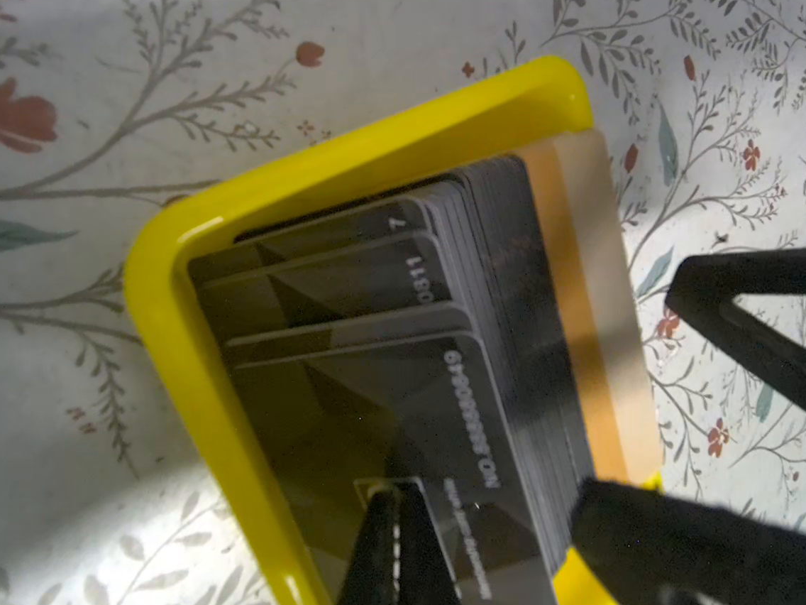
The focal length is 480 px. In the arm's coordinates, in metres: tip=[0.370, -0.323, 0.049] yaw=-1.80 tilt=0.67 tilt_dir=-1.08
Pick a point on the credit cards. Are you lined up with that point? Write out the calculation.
Credit cards: at (377, 410)
Going straight down, the gripper lands at: (323, 454)
Error right in the picture ~ -0.004 m
Error up in the picture ~ 0.023 m
Picture right, in the arm's axes = (cos(yaw), sin(yaw)) = (cos(-1.80), sin(-1.80)) = (-0.227, -0.974)
Picture up, in the arm's axes = (-sin(yaw), cos(yaw)) = (0.974, -0.227)
Move = error right * picture right + error up * picture up = -0.004 * (-0.227, -0.974) + 0.023 * (0.974, -0.227) = (0.023, -0.001) m
New position = tip + move = (0.370, -0.323) + (0.023, -0.001) = (0.393, -0.324) m
Distance to move = sqrt(0.023**2 + (-0.001)**2) = 0.023 m
Lined up (within 0.02 m)? 0.023 >= 0.02, so no
